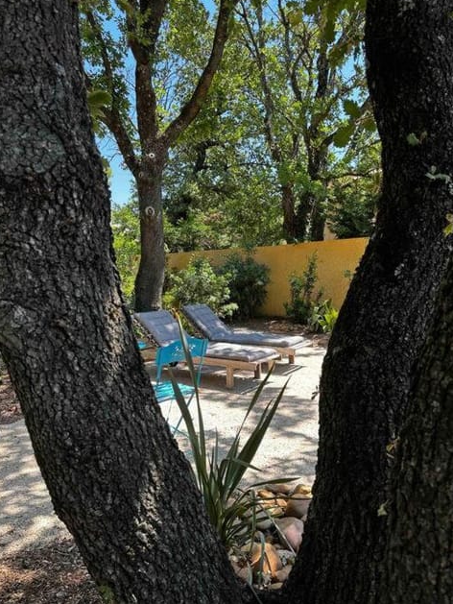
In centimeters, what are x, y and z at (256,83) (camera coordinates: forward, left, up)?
(1309, -80, 578)

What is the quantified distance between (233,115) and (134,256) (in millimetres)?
5078

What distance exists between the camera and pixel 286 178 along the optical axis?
11767mm

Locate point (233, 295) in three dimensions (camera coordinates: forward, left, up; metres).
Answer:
(12.52, -0.18, 0.17)

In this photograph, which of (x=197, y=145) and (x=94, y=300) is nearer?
(x=94, y=300)

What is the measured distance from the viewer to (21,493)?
348cm

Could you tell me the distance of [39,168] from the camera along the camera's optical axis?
112cm

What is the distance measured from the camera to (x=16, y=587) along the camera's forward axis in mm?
2231

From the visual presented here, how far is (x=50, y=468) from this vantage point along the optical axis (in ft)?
4.05

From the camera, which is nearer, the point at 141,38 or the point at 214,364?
the point at 214,364

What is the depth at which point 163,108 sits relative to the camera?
12233 millimetres

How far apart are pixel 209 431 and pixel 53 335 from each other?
353 centimetres

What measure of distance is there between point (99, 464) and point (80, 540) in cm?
22

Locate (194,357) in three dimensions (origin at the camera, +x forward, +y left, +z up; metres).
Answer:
(6.06, 0.39, -0.68)

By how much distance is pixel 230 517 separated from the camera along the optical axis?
86.6 inches

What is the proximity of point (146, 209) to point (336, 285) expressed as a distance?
490 cm

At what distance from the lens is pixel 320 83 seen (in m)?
13.1

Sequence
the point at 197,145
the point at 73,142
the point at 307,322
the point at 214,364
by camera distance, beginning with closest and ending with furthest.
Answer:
the point at 73,142 → the point at 214,364 → the point at 307,322 → the point at 197,145

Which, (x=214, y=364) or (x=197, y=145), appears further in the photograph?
(x=197, y=145)

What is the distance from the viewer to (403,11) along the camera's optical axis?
156cm

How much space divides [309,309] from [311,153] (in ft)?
14.0

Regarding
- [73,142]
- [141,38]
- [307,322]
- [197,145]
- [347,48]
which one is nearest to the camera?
[73,142]

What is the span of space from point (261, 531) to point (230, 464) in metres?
0.51
